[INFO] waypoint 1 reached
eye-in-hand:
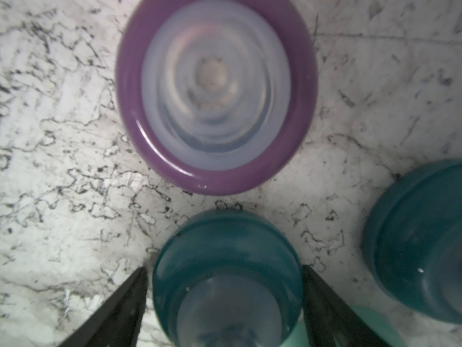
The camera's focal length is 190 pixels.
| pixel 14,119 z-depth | 7.3 cm |
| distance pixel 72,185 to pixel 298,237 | 10.5 cm |
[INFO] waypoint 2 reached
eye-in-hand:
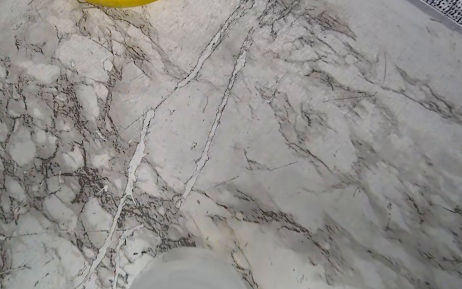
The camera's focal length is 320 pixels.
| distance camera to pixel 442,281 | 25.2 cm |
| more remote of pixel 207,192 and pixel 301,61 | Pixel 301,61 |
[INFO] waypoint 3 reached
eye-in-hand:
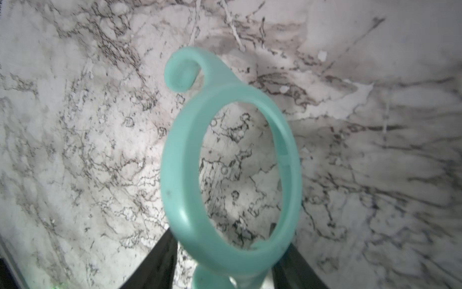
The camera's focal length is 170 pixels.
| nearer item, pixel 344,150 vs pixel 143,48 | Pixel 344,150 |
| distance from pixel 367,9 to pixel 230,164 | 10.0 cm |
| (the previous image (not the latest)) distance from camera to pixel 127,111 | 26.6 cm |
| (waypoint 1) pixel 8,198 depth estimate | 8.2 cm |
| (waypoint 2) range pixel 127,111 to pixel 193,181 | 8.1 cm |
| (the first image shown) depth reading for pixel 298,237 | 9.5 cm |
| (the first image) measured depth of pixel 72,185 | 8.2 cm |
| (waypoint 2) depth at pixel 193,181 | 25.4 cm |
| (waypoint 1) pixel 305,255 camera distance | 9.8 cm |
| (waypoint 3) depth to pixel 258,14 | 9.9 cm |
